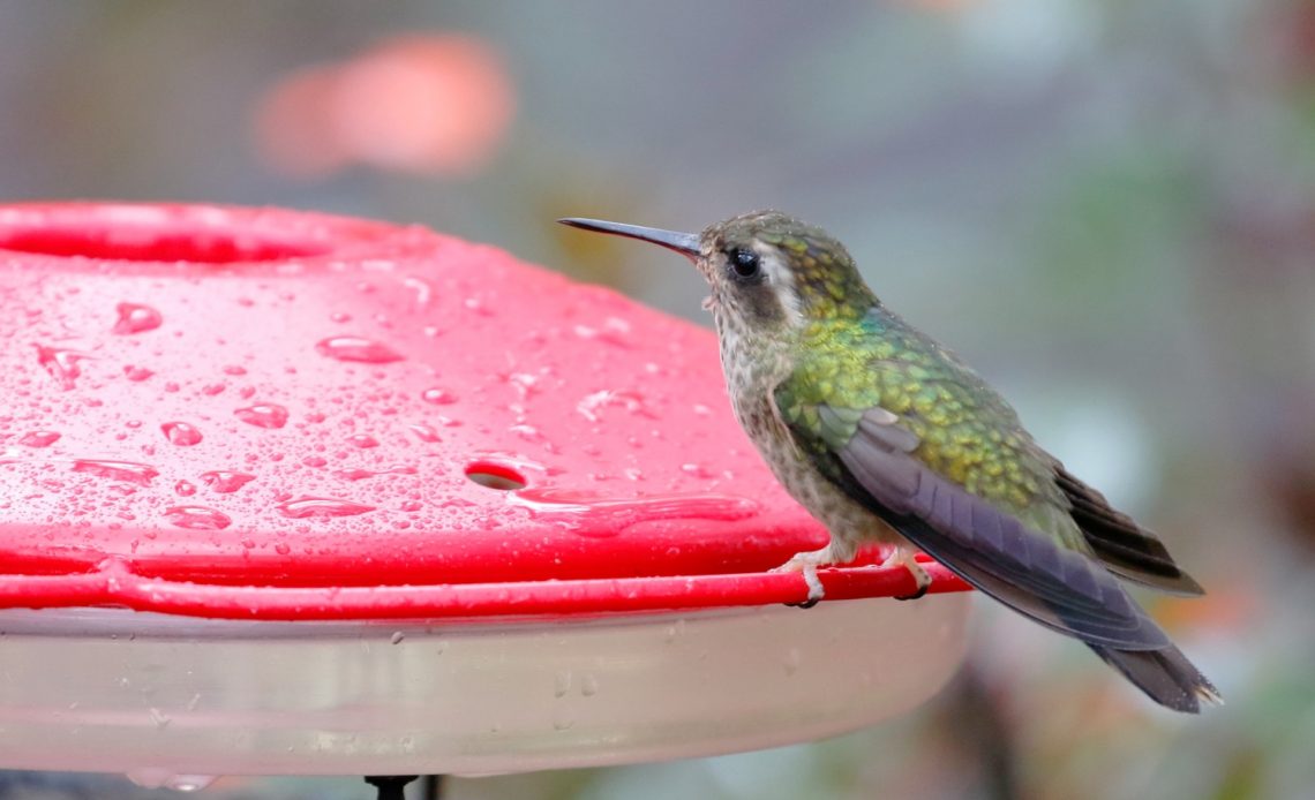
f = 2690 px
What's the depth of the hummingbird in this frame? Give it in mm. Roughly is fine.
about 289mm

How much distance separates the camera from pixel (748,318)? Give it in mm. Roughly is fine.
about 306mm

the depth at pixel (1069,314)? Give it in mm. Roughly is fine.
about 412mm

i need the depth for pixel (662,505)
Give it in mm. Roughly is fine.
about 261mm

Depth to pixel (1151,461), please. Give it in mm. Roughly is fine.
about 408mm

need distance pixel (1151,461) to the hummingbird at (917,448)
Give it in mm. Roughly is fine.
about 128mm

